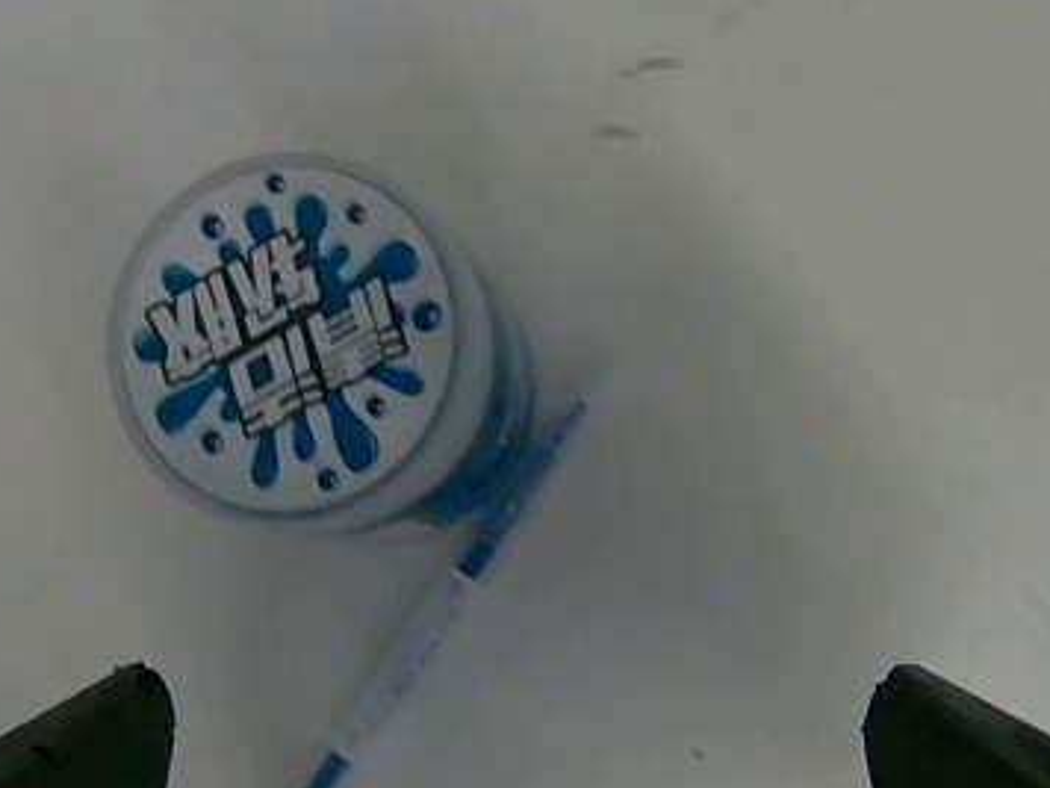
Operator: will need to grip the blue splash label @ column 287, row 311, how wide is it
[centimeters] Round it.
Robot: around 6 centimeters
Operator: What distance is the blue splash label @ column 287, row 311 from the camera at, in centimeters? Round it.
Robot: around 19 centimeters
